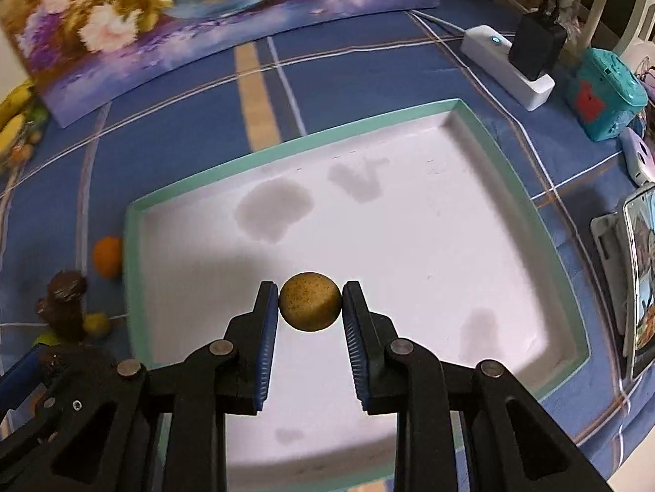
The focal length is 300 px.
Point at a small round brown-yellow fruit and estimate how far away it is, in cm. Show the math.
Position in the image: (311, 302)
Endpoints: (310, 271), (310, 331)
Size in the image = 331 - 271 = 60 px
True size ≈ 2.3 cm
Depth = focal length * true size / size in the image = 300 * 2.3 / 60 = 11.5 cm
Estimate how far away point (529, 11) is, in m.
0.318
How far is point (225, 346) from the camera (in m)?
0.075
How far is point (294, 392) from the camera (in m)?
0.171
